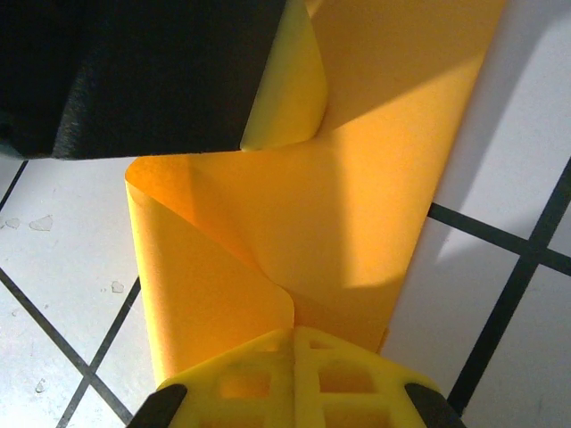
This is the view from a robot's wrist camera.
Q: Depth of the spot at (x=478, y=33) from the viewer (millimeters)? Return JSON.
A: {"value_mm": 97}
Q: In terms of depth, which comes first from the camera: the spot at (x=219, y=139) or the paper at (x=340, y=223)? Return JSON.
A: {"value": "spot at (x=219, y=139)"}
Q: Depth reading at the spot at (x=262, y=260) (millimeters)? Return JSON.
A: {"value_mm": 107}
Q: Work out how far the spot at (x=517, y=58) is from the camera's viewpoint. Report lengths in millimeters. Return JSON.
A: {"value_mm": 92}
